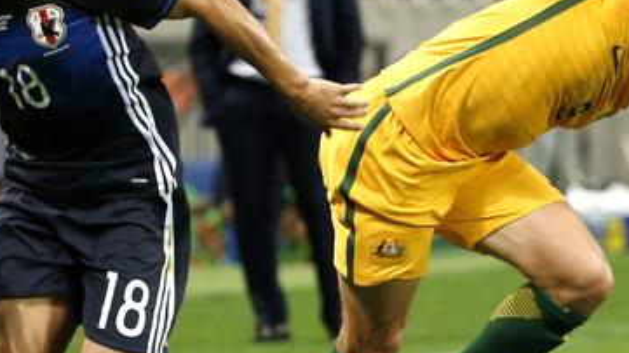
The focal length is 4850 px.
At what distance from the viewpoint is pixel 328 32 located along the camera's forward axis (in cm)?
2731

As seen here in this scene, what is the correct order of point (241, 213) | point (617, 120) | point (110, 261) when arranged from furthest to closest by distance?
point (617, 120), point (241, 213), point (110, 261)

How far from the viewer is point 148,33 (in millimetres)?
59339

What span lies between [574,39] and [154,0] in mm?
1882

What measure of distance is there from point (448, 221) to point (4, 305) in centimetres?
216

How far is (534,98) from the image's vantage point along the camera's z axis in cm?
1551

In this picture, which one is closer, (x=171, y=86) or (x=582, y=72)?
(x=582, y=72)

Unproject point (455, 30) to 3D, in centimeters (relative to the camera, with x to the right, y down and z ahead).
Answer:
(47, -48, 1603)

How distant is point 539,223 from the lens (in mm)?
15922

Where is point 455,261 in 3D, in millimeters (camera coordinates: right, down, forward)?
(1272, 769, 43658)

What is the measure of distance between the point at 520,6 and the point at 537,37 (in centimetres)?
27

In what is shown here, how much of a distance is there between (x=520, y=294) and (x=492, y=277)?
872 inches

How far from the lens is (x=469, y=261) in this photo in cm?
4335

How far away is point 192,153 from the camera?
50563 mm

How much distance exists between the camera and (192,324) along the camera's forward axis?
30.9 meters

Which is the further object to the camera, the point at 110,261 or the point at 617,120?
the point at 617,120

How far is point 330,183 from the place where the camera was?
630 inches

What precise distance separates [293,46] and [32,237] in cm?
1281

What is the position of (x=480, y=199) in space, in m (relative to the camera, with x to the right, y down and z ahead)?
(0.55, 0.07, 16.00)

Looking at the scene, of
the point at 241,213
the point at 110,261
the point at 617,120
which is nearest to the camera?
the point at 110,261

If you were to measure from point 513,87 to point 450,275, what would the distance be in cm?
2377

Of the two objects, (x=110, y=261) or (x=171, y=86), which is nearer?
(x=110, y=261)

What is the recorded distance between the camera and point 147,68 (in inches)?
578
